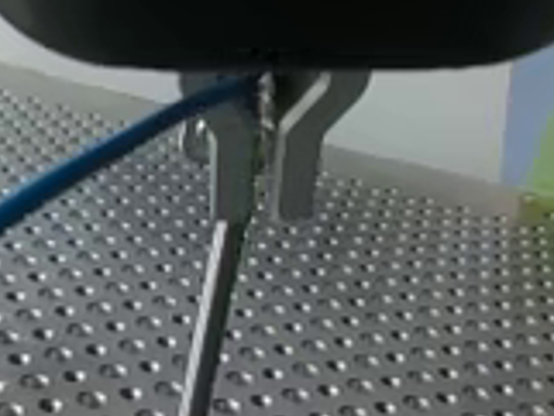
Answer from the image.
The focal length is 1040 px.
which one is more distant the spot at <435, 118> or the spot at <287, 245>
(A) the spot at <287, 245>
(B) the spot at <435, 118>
B
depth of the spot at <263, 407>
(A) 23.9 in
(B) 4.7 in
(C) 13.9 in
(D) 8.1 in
C
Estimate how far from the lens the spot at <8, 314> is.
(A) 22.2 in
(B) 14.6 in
B
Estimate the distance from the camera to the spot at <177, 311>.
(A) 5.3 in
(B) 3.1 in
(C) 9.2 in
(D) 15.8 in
D
